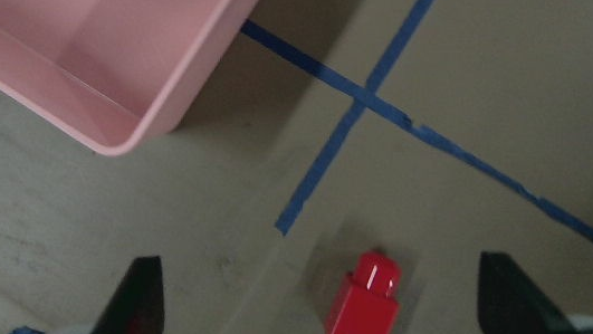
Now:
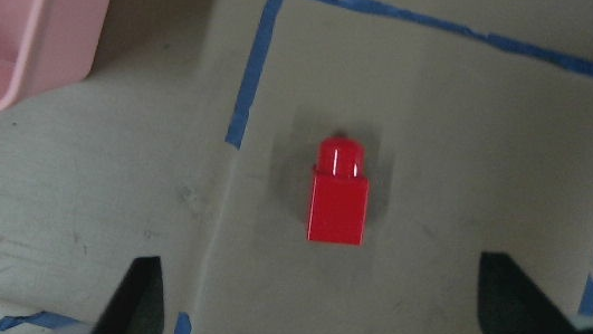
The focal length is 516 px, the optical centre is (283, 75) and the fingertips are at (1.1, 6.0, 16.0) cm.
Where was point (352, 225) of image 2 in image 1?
out of view
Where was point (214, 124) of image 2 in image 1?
[269, 207]
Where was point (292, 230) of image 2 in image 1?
[310, 328]
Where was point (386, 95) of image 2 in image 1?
[432, 227]
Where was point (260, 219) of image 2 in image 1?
[285, 308]
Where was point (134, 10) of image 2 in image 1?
[229, 85]
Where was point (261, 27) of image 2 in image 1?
[336, 132]
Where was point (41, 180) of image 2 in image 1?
[100, 210]
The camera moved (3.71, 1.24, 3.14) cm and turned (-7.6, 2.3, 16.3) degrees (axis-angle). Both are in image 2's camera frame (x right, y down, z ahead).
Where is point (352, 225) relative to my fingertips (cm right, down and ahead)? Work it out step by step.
Same point in image 1: out of view, so can't triangulate
Depth by eye ≈ 28.6 cm
Right of the camera = (x - centre x) · depth / focal length = (352 - 283) · 28.6 / 516 = 3.8 cm
Down from the camera = (y - centre y) · depth / focal length = (225 - 75) · 28.6 / 516 = 8.3 cm
Offset = (right, down, depth) - fingertips = (3.8, 8.3, 28.6) - (1.1, 6.0, 16.0) = (2.7, 2.3, 12.6) cm
Between the fingers? no
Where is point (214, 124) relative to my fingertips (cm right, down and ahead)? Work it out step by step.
Same point in image 1: (269, 207)
Lens distortion: small
With the camera's turn undone = (269, 207) rotated by (7.6, -2.3, -16.3) degrees = (276, 139)
Parallax in x = 276 - 214 = 62 px
Pixels from centre = 276 - 283 = -7 px
Depth = (focal length · move right - pixels from centre · move ahead) / parallax = (516 · 3.71 - (-7) · 3.14) / 62 = (1914.36 - (-21.98)) / 62 = 1936.34 / 62 = 31.2 cm
Right of the camera = (x - centre x) · depth / focal length = (214 - 283) · 31.2 / 516 = -4.2 cm
Down from the camera = (y - centre y) · depth / focal length = (124 - 75) · 31.2 / 516 = 3.0 cm
Offset = (right, down, depth) - fingertips = (-4.2, 3.0, 31.2) - (1.1, 6.0, 16.0) = (-5.3, -3.0, 15.2) cm
Between the fingers? no
